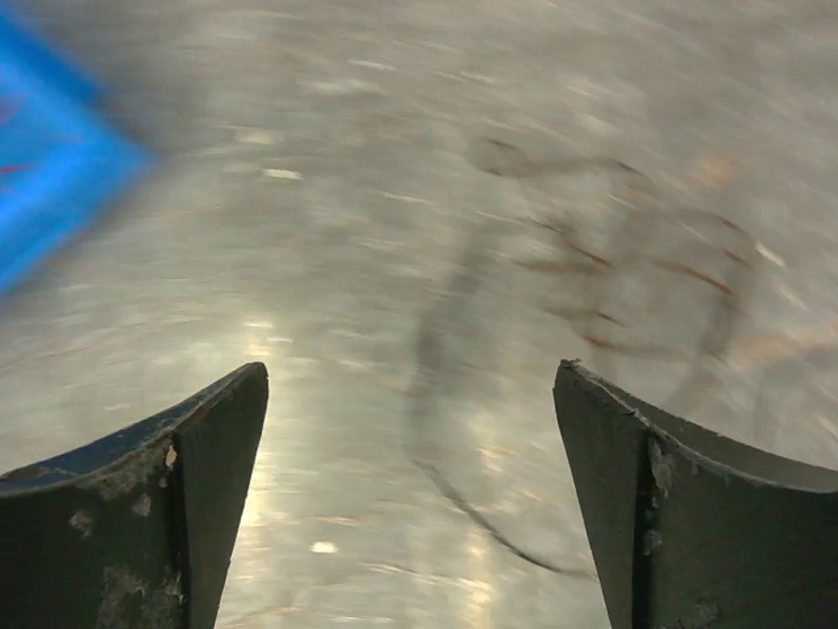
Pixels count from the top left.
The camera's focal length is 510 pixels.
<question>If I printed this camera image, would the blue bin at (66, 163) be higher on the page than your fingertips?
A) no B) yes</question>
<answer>B</answer>
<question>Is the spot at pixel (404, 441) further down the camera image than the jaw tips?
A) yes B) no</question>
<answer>A</answer>
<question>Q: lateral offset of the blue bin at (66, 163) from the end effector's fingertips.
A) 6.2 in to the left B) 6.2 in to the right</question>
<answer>A</answer>
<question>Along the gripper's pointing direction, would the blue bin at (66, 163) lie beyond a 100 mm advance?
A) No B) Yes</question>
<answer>B</answer>
